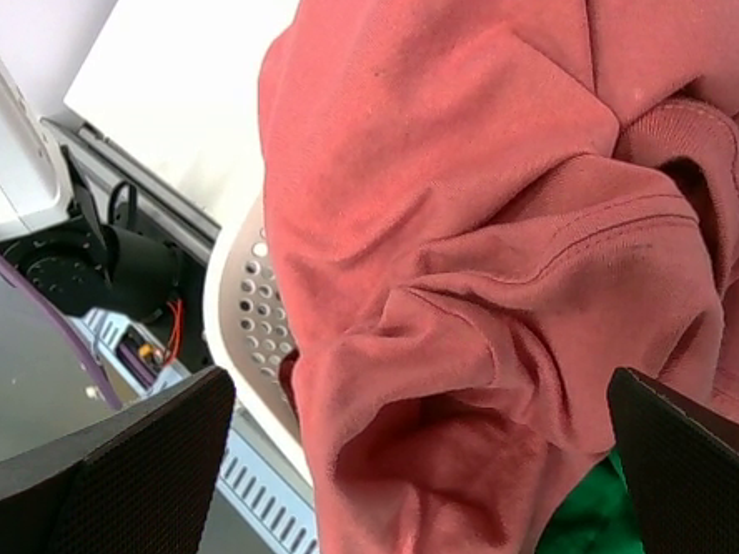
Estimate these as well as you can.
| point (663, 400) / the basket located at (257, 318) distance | 30.6 cm |
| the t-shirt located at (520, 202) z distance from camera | 18.3 cm |
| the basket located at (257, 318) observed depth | 39.7 cm |
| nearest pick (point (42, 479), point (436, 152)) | point (42, 479) |
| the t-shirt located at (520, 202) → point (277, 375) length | 22.5 cm |
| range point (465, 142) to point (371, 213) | 3.8 cm |
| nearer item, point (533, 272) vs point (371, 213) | point (533, 272) |
